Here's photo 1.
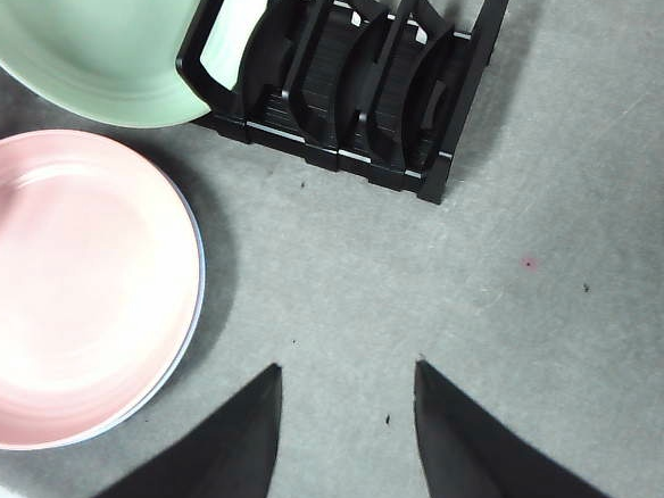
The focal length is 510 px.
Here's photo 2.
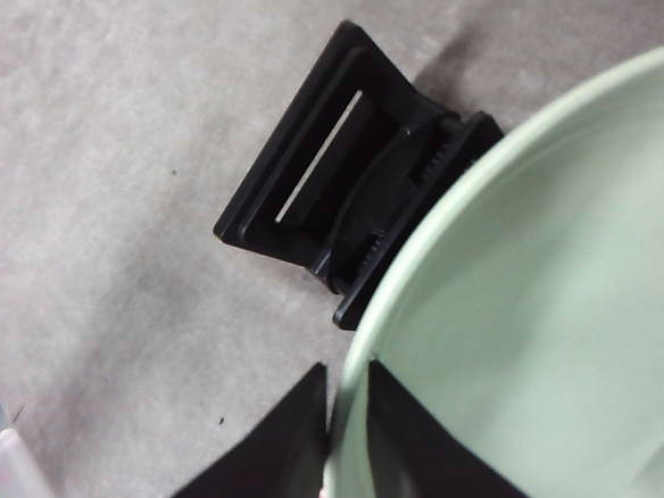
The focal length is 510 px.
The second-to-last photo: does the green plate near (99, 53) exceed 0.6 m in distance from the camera No
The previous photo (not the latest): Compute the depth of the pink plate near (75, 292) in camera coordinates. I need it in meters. 0.352
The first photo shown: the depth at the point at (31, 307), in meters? 0.352
